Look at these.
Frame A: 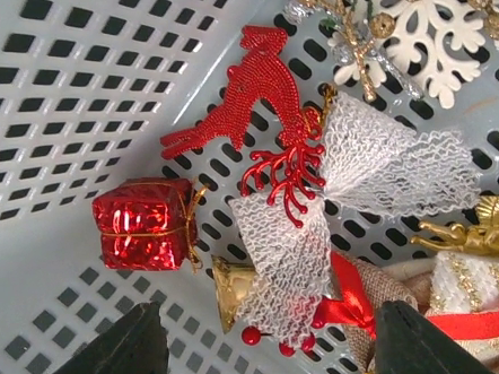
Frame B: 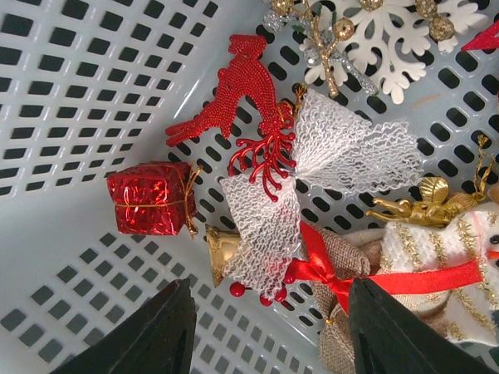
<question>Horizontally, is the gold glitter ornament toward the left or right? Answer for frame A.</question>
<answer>right</answer>
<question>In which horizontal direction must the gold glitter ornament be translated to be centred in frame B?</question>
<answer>left</answer>
